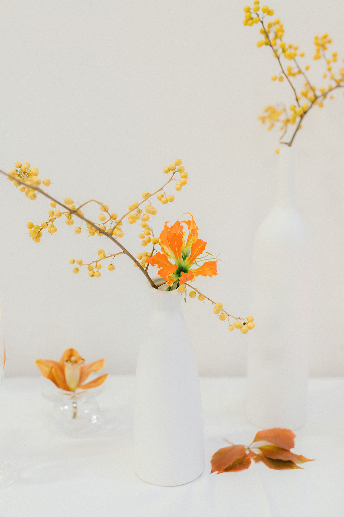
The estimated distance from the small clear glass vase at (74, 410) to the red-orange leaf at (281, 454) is 0.282 metres.
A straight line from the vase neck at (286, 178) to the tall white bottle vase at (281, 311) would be 0.167 metres long.
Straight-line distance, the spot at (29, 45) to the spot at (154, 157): 0.238 metres.
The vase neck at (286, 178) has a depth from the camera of 0.761 metres.
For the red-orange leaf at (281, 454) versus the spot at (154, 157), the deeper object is the spot at (154, 157).
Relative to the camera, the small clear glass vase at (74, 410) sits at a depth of 0.819 metres.
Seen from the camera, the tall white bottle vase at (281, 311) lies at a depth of 0.764 metres.
